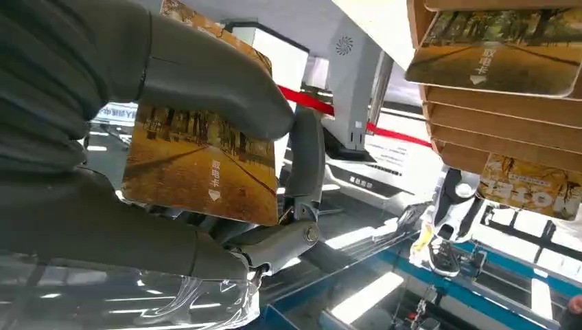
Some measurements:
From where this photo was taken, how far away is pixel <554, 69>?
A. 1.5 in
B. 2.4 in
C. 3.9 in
C. 3.9 in
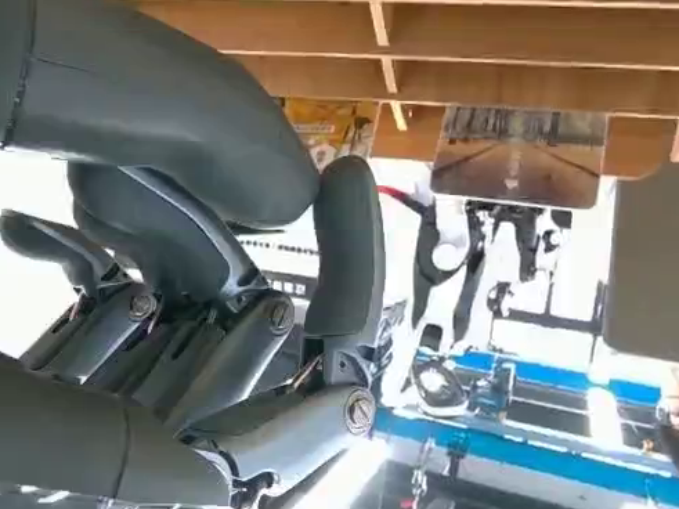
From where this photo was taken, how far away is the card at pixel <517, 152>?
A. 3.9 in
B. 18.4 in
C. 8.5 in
C. 8.5 in
